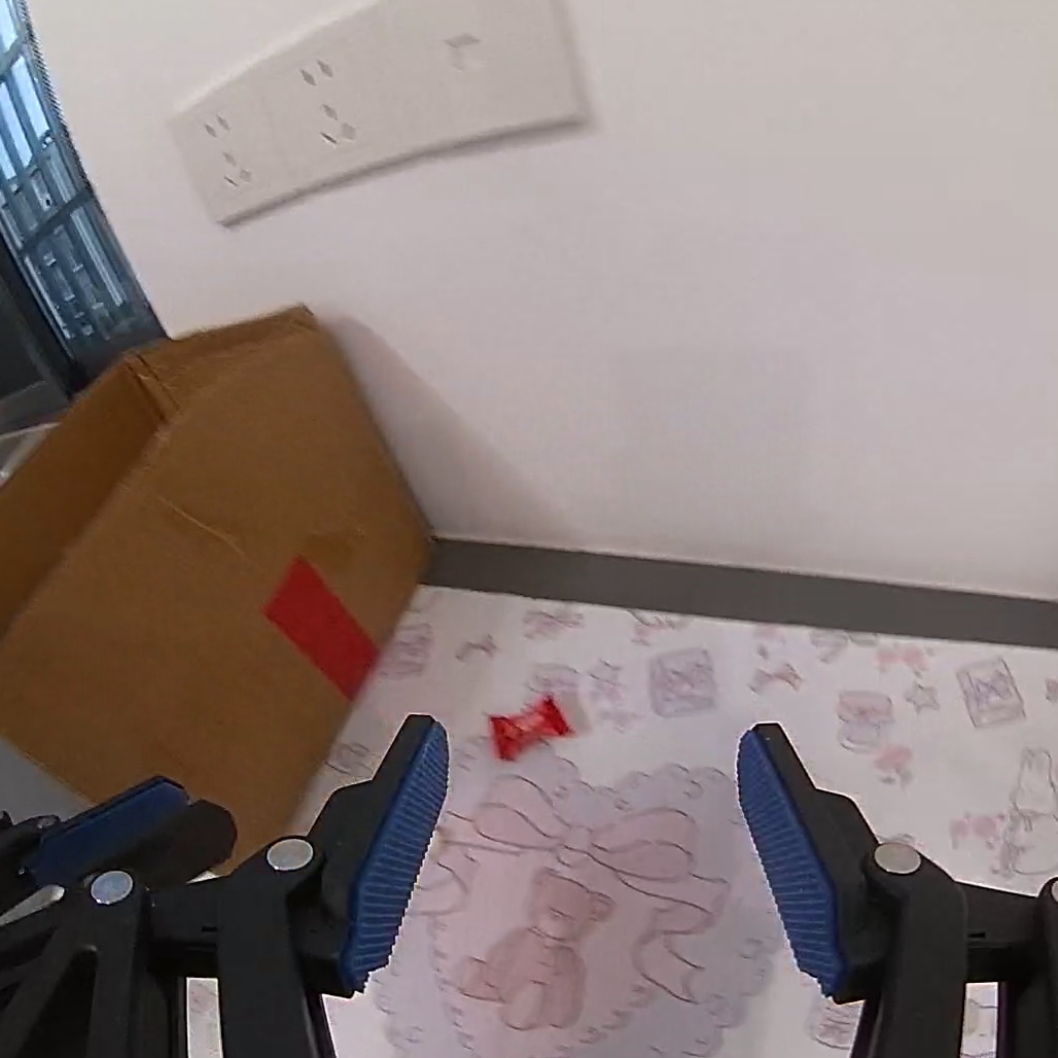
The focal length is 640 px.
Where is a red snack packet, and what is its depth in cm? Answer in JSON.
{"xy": [514, 735], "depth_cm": 35.7}
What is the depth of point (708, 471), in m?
0.367
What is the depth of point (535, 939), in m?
0.283
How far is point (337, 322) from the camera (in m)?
0.359
